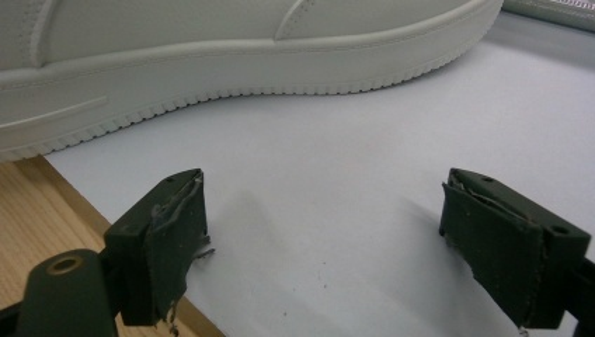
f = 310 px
Operator: Give an estimate of the distance between the spot at pixel (525, 249) and the white sneaker seen at (232, 58).
Robot: 11.2cm
Operator: the white sneaker seen at (232, 58) further than 30cm from cam
Return a boolean.
Robot: false
Operator: How long would a straight line from the spot at pixel (275, 87) to the spot at pixel (591, 100) be?
Robot: 14.7cm
Operator: Estimate the camera's range to the spot at pixel (418, 152).
Robot: 12.4cm
